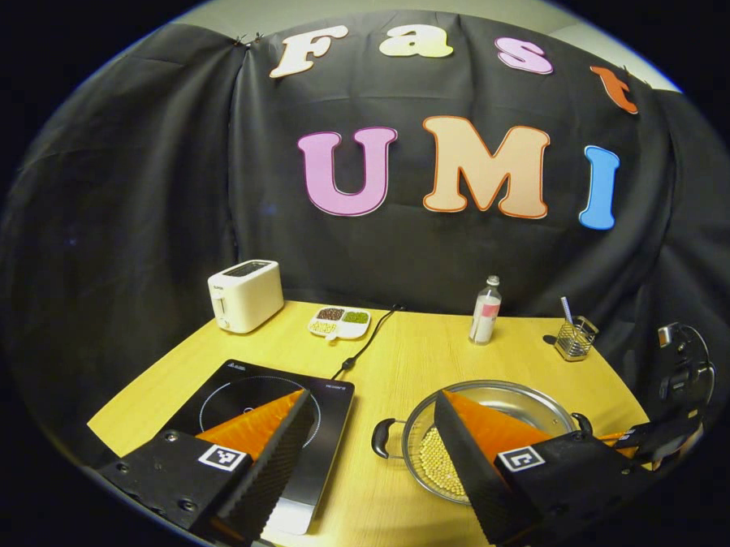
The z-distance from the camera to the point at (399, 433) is 0.331 meters.
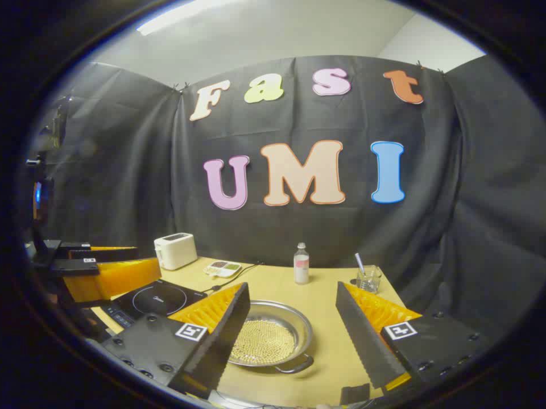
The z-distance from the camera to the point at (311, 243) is 0.835 meters.
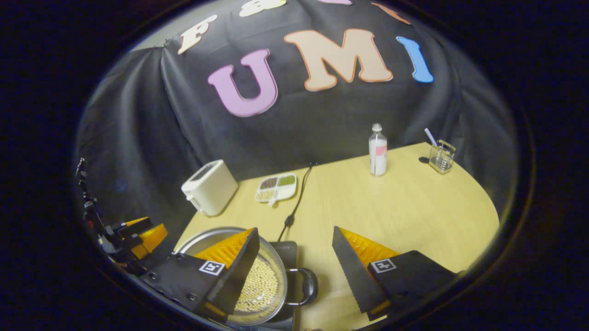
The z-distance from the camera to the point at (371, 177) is 0.474 meters.
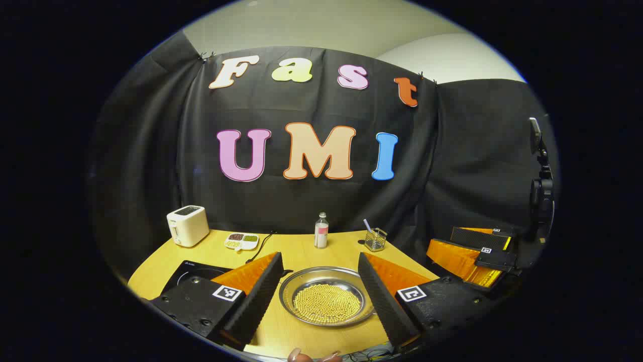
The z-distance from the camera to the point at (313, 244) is 0.701 meters.
